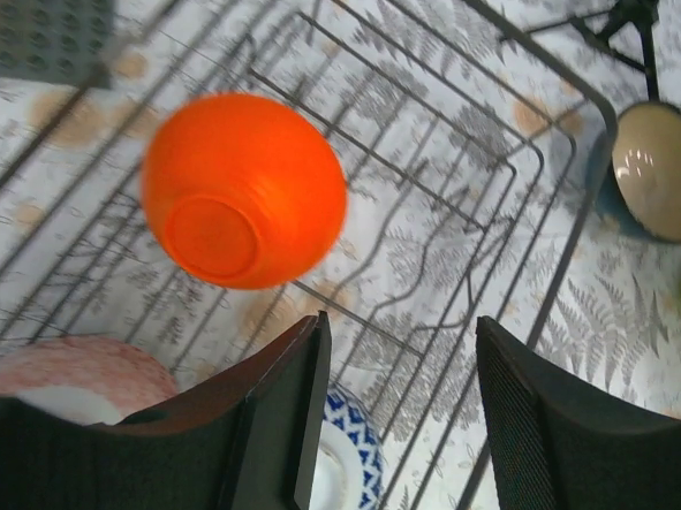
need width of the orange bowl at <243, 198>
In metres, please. About 0.101 metres
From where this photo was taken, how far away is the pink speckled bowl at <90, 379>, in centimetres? About 23.9 centimetres
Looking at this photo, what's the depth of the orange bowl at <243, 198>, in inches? About 9.1 inches
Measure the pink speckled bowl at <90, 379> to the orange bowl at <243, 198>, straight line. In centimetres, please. About 11.7 centimetres
